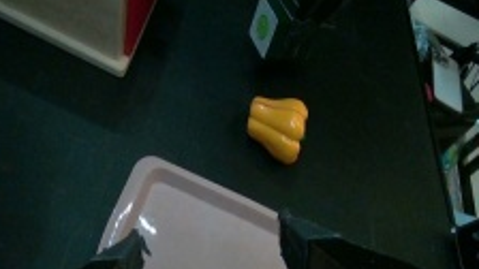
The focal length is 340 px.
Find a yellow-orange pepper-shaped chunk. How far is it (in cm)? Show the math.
Position in the image: (281, 124)
Edges: (249, 125), (305, 133)
Size in pixels = √((305 − 249)² + (133 − 125)²) = 57 px
Actual size ≈ 5.6 cm
Distance = focal length × actual size / size in pixels = 340 × 5.6 / 57 = 33.4 cm
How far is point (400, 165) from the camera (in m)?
0.413
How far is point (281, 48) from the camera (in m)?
0.365
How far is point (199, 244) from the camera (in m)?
0.304
